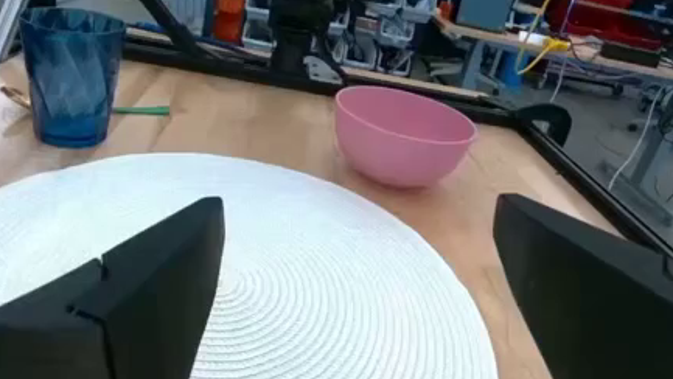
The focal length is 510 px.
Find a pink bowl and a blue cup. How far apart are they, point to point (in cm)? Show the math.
Pink bowl: at (394, 135), depth ≈ 45.9 cm
Blue cup: at (73, 38), depth ≈ 42.5 cm
Difference across the image ≈ 28.9 cm
Depth difference = 45.9 - 42.5 = 3.4 cm
Total distance = √(difference across the image² + depth difference²) = √(28.9² + 3.4²) = 29.1 cm
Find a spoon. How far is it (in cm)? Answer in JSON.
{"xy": [153, 111], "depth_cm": 57.7}
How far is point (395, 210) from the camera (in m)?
0.47
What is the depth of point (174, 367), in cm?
8.0
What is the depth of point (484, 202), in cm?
52.5
